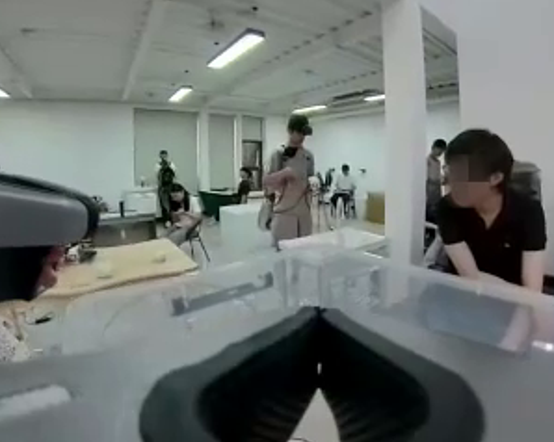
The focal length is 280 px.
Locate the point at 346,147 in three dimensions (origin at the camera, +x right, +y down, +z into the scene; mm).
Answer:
(1422, -1495, 5484)

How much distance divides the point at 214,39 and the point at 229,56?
1.743 feet

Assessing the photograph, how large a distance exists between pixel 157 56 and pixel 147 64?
0.388m

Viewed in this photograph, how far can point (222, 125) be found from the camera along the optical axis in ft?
18.684

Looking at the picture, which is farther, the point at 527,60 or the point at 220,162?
the point at 220,162

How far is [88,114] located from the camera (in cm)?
475.6

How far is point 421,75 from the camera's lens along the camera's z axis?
5.670ft

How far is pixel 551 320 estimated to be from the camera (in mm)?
235

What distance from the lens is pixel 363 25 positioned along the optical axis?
7.701 feet

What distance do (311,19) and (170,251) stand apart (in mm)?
2617

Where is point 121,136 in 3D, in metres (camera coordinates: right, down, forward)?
(-3.118, -1.572, 5.146)

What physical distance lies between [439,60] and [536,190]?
9.013ft

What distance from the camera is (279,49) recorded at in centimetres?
330.4

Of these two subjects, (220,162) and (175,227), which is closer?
(175,227)

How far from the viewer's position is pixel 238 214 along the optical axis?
441.7 centimetres

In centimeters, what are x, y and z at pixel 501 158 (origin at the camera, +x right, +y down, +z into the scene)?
(69.3, -17.3, 69.4)

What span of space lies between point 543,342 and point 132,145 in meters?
6.185

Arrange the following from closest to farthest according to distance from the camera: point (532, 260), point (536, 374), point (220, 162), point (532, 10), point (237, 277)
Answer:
point (536, 374)
point (237, 277)
point (532, 260)
point (532, 10)
point (220, 162)

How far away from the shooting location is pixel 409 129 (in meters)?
1.753

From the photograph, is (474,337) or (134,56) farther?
(134,56)

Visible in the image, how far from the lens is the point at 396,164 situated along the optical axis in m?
1.890

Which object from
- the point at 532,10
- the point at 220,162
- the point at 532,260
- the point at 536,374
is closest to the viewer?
the point at 536,374

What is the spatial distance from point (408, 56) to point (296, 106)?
4033mm
